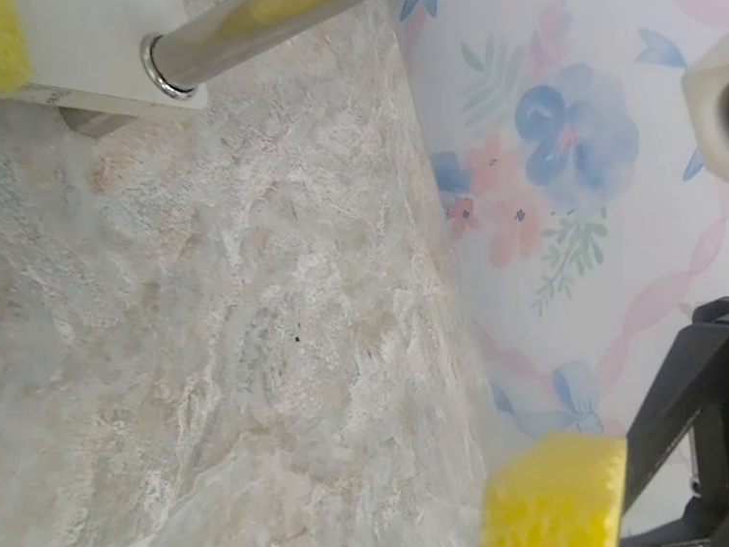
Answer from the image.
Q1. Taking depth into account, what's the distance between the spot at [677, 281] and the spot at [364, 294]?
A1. 33.7 centimetres

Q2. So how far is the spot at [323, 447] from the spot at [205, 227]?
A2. 15.8 centimetres

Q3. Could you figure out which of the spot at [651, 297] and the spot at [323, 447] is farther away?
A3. The spot at [651, 297]

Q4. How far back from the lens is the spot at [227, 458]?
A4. 40.9 centimetres

